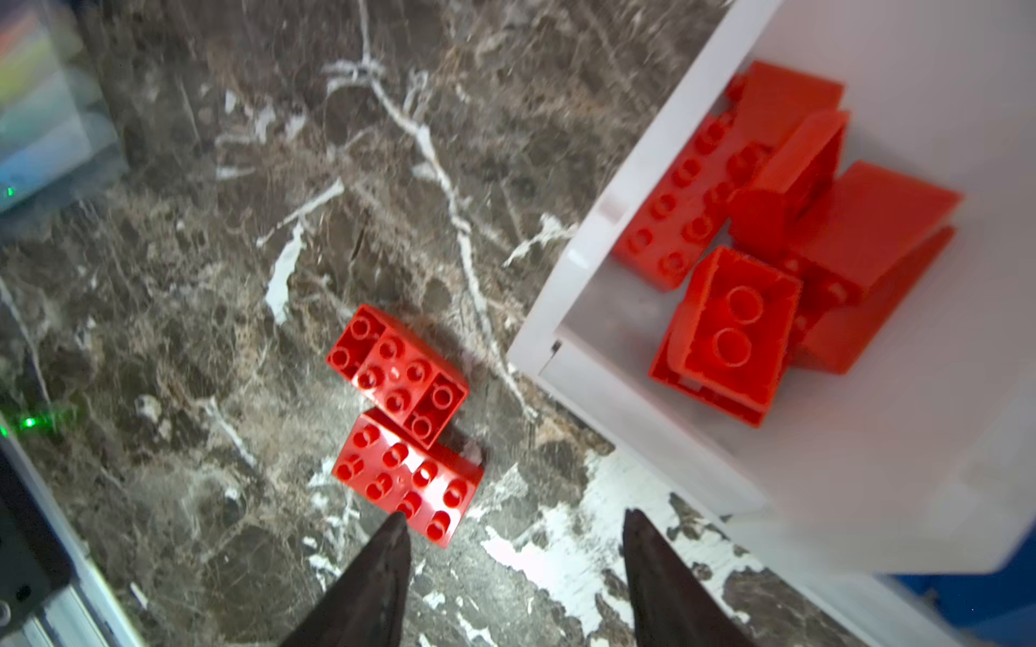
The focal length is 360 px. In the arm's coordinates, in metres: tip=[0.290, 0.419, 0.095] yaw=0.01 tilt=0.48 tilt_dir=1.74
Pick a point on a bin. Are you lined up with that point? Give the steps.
Bin: pixel (588, 235)
Spot straight below the gripper: (528, 435)
Error right in the image ≈ 0.019 m
Error up in the image ≈ 0.073 m
Image right, in the arm's axes = (cos(yaw), sin(yaw)) = (cos(0.01), sin(0.01)) = (1.000, 0.010)
Image up, in the arm's axes = (-sin(yaw), cos(yaw)) = (-0.010, 1.000)
Move = error right * image right + error up * image up = 0.019 * (1.000, 0.010) + 0.073 * (-0.010, 1.000) = (0.018, 0.073) m
Target = tip + move = (0.290, 0.419) + (0.018, 0.073) = (0.308, 0.492) m
Length of the move = sqrt(0.018^2 + 0.073^2) = 0.075 m
Lined up (within 0.02 m)? 0.075 >= 0.02, so no
